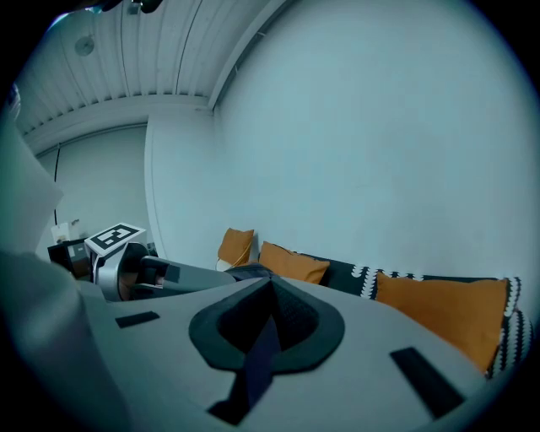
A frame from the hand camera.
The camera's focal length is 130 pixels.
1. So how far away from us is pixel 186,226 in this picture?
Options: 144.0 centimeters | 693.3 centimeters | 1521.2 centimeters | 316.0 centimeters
144.0 centimeters
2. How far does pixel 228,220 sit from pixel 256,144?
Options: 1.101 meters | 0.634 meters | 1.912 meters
1.101 meters
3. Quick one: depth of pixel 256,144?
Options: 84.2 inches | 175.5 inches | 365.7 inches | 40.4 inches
40.4 inches
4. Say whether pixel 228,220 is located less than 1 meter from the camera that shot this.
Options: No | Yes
No
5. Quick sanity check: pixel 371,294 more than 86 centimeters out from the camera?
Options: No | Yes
No
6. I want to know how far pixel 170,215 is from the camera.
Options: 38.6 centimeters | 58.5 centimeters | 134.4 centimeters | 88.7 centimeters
134.4 centimeters
